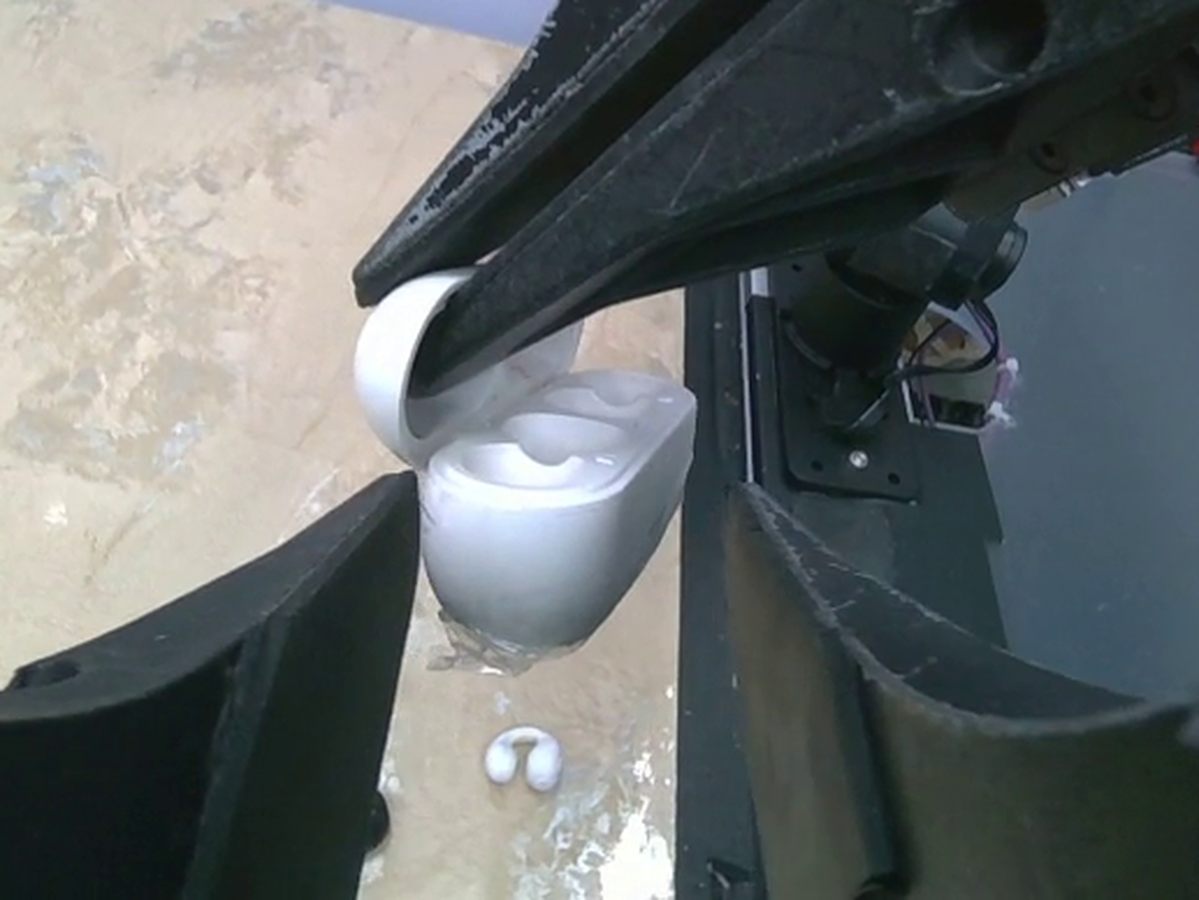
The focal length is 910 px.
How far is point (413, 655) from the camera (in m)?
0.356
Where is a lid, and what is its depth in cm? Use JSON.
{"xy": [413, 425], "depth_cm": 10.8}
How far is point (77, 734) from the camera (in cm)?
5.3
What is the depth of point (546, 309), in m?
0.102
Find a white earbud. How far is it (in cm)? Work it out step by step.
Position in the image: (543, 766)
Edge pixels: (485, 758), (560, 758)
Size in pixels = 560 - 485 = 75 px
Real size: about 2.7 cm
Depth = focal length * real size / size in pixels = 910 * 2.7 / 75 = 32.8 cm
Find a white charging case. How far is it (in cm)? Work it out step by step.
Position in the image: (553, 469)
Edge pixels: (357, 393), (658, 544)
Size in pixels = sqrt((658 - 357)^2 + (544 - 393)^2) = 337 px
Real size: about 4.2 cm
Depth = focal length * real size / size in pixels = 910 * 4.2 / 337 = 11.3 cm
